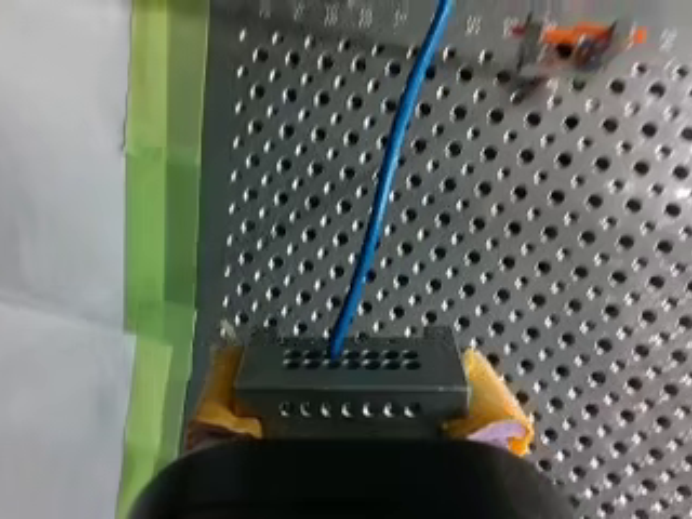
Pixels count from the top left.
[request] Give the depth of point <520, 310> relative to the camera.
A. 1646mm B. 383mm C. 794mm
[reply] B
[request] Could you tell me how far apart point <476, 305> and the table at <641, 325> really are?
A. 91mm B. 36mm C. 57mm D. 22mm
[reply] A
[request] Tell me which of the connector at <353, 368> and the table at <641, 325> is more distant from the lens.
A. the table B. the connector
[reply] A
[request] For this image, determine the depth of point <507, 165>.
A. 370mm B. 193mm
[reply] A
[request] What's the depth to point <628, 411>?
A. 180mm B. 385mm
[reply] B
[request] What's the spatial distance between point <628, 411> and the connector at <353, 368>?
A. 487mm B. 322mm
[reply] B
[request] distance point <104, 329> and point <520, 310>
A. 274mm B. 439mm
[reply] A
